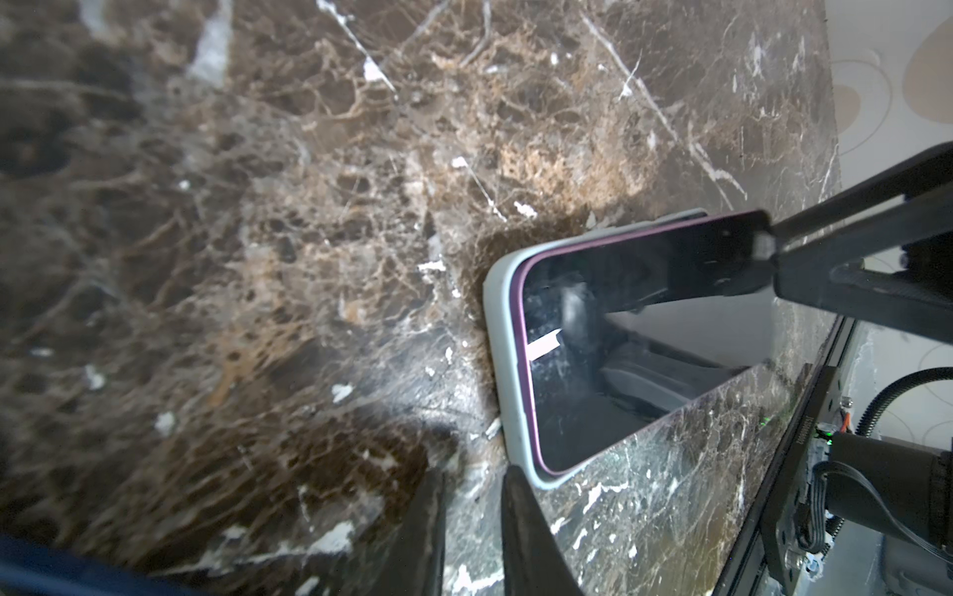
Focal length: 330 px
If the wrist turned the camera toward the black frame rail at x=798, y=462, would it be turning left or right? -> Right
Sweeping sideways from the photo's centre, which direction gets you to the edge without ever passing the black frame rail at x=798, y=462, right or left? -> Left
